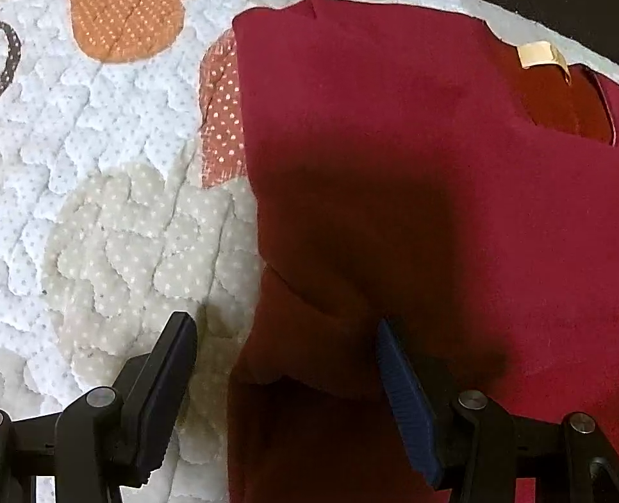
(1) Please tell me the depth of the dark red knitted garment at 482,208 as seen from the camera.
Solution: 14.8 centimetres
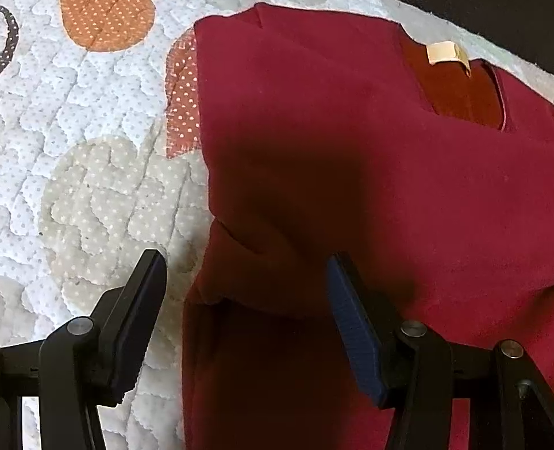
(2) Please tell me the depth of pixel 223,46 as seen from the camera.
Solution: 16.9 centimetres
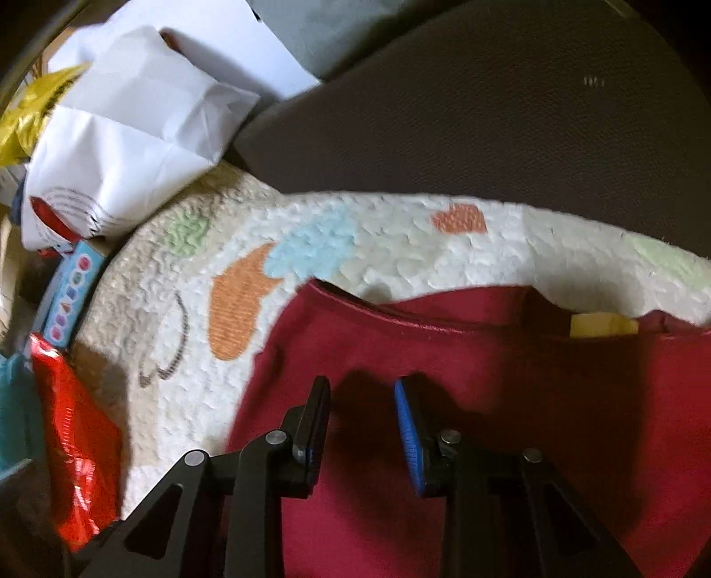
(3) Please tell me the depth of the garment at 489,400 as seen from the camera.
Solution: 9.9 centimetres
